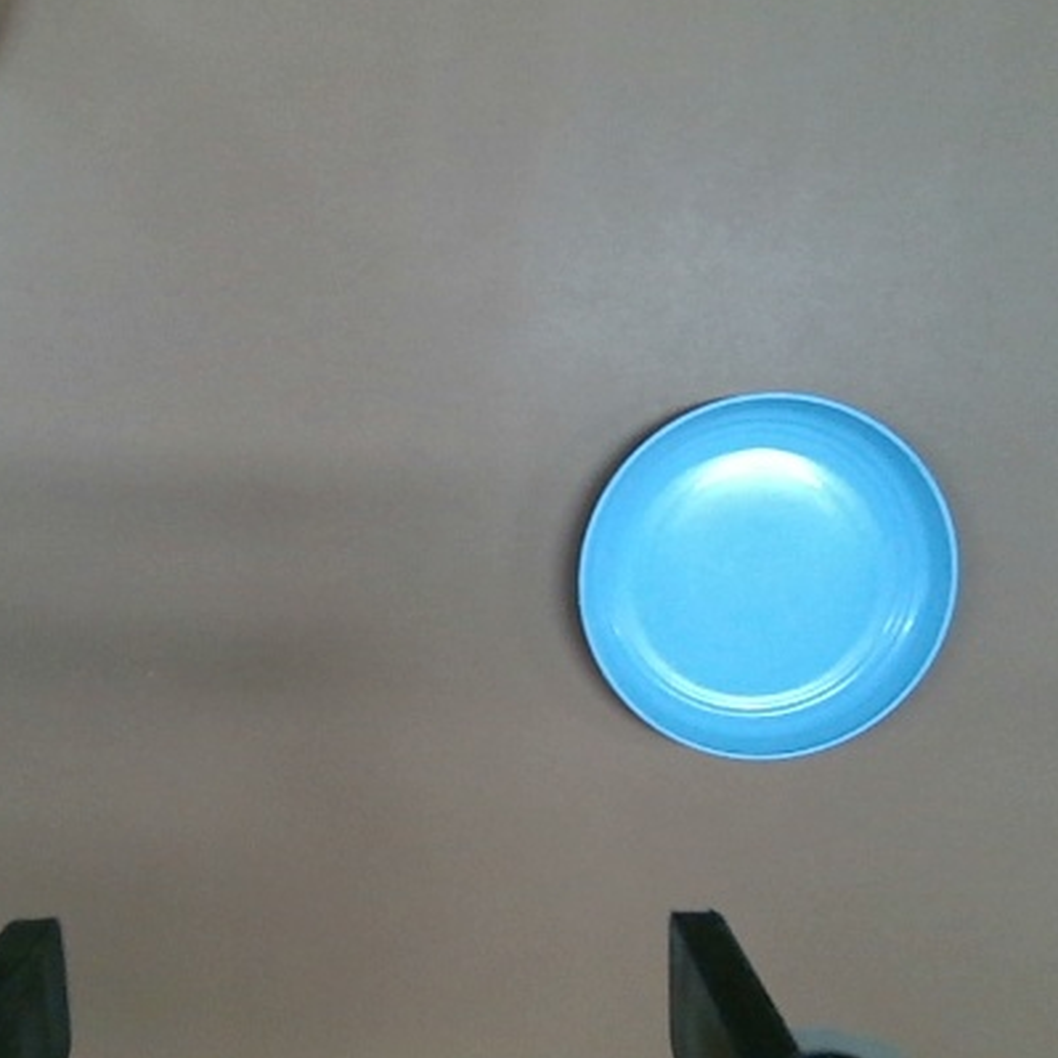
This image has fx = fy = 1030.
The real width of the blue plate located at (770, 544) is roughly 19.7 centimetres.
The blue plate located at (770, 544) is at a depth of 55.2 centimetres.
